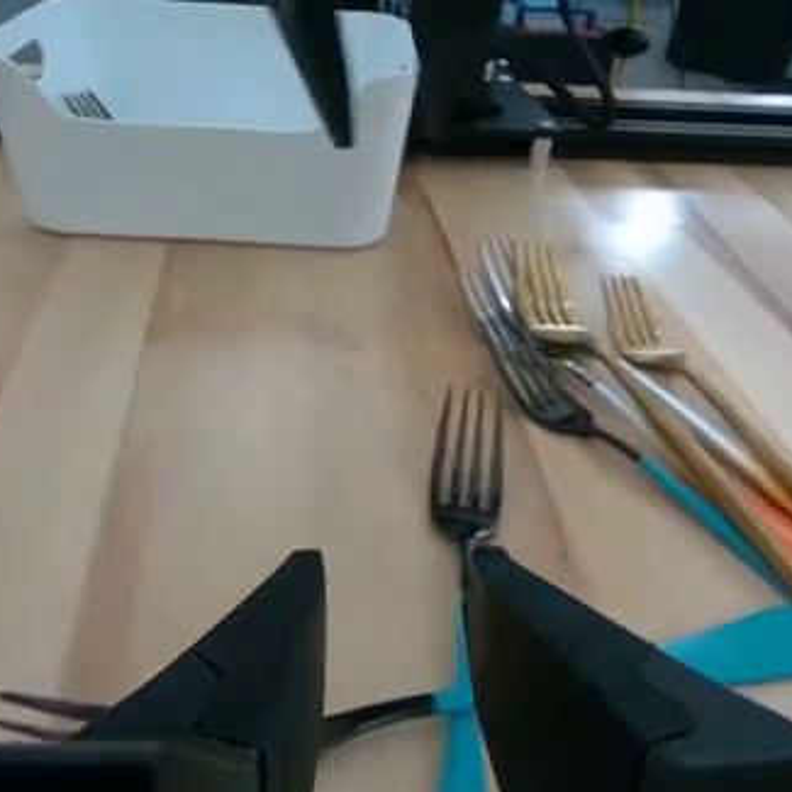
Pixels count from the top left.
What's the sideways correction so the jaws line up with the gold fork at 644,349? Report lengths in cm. right 12
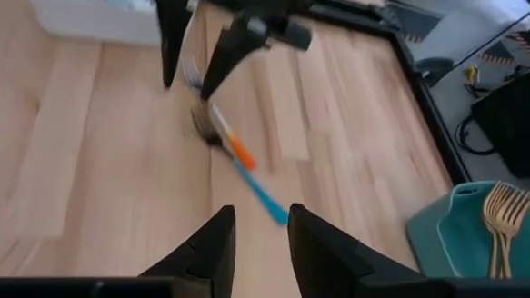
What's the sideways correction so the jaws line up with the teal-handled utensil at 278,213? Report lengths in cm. right 4
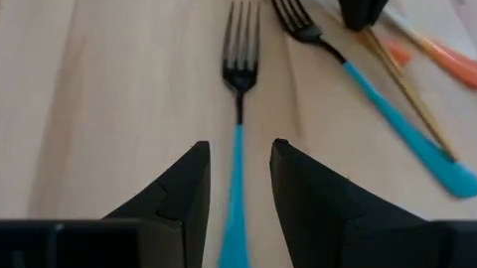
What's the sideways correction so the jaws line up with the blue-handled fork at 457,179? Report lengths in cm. right 12
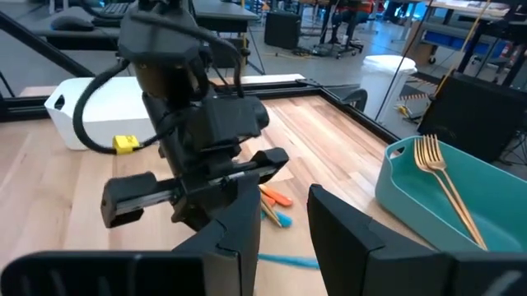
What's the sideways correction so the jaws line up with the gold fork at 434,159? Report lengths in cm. right 26
